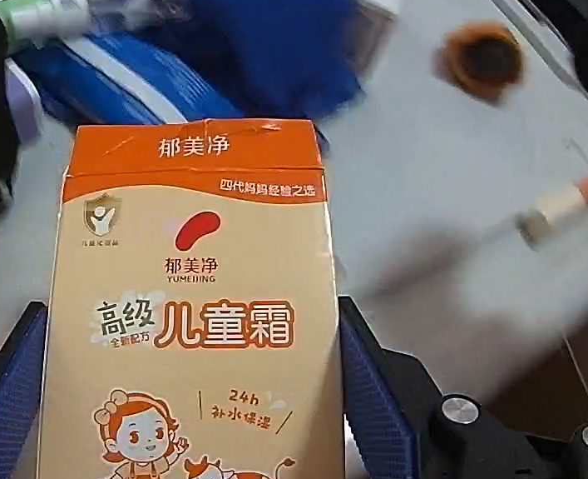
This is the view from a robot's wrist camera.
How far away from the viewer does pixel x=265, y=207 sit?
11.7 cm

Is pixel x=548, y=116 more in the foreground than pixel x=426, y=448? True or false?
false

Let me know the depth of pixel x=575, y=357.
31.4 cm

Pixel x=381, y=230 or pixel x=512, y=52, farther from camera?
pixel x=512, y=52

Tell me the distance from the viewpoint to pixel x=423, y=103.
29.7 cm

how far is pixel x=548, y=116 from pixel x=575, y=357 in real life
17.0 cm

